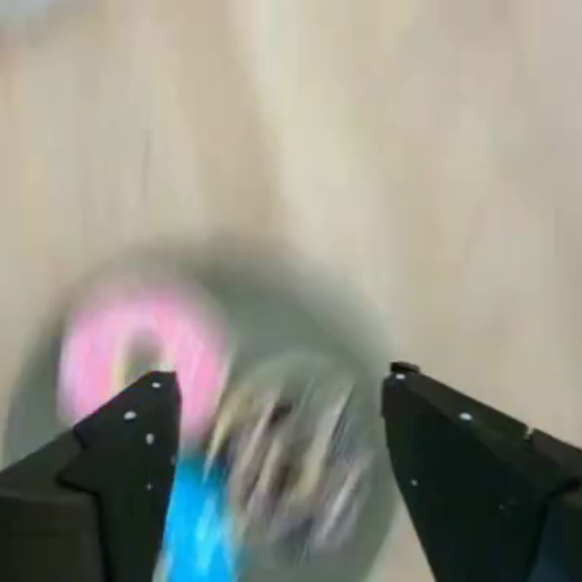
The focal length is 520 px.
Query: Estimate the camera's range to the pink donut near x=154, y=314. Use m. Roughly is fine. Leave out the unit.
Result: 0.25
Query: Sideways distance, fingertips to the pink donut in m? Roughly is fine. Leave out the unit. Positive means right.
Result: -0.05
